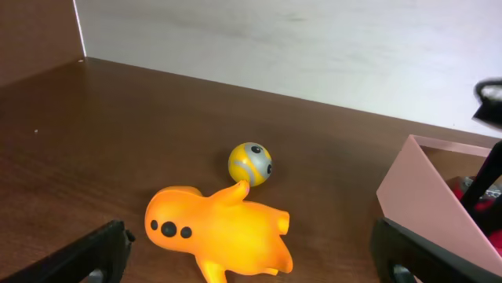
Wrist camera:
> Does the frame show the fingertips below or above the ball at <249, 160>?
below
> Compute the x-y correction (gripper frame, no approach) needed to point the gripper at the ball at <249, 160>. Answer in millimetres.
left 3 and down 83
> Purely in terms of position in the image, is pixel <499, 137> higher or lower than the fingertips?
higher
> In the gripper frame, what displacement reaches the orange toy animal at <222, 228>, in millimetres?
left 25, down 87 and forward 90
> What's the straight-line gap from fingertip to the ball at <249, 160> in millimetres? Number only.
211
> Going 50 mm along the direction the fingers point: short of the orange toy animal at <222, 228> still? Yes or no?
yes
